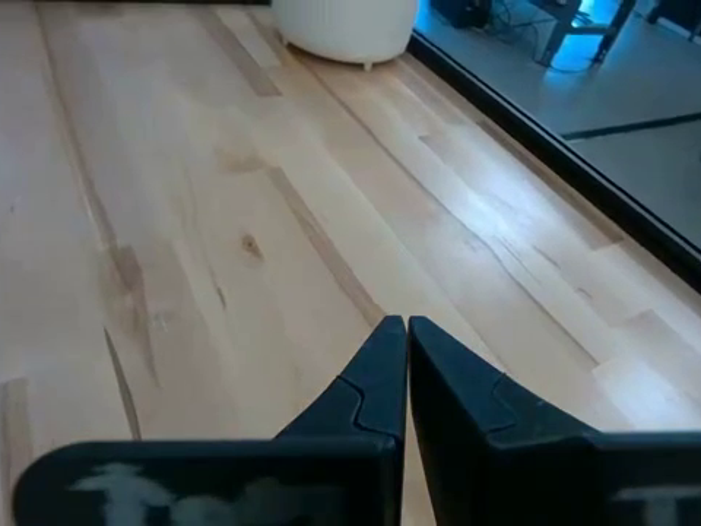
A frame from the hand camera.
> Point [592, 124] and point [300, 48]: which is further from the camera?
Point [592, 124].
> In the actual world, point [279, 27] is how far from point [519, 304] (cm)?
36.4 centimetres.
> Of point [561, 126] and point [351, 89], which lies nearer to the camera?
Point [351, 89].
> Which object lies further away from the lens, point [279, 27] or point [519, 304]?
Point [279, 27].
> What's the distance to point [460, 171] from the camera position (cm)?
37.9 centimetres.
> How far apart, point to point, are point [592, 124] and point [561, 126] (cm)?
22.3 centimetres.
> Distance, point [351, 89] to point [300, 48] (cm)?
8.8 centimetres.
